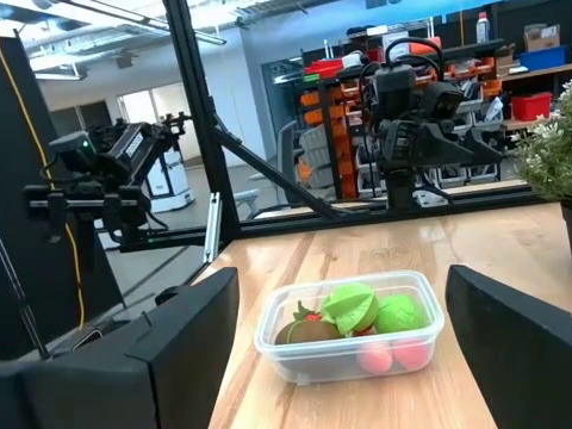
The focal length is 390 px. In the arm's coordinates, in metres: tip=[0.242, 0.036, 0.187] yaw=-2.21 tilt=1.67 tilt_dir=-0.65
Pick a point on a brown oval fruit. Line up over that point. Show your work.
Brown oval fruit: pixel (304, 331)
Spot straight below the gripper: below the image
Offset right in the image ≈ -0.039 m
Offset up in the image ≈ 0.217 m
Image right, in the arm's axes = (cos(yaw), sin(yaw)) = (cos(-2.21), sin(-2.21)) = (-0.597, -0.803)
Image up, in the arm's axes = (-sin(yaw), cos(yaw)) = (0.803, -0.597)
Move = offset right × image right + offset up × image up = -0.039 × (-0.597, -0.803) + 0.217 × (0.803, -0.597) = (0.198, -0.098) m
Target = tip + move = (0.242, 0.036) + (0.198, -0.098) = (0.440, -0.062) m
Distance to move = √(0.198² + (-0.098)²) = 0.221 m
Lined up to begin with (within 0.02 m)? 0.221 ≥ 0.02, so no
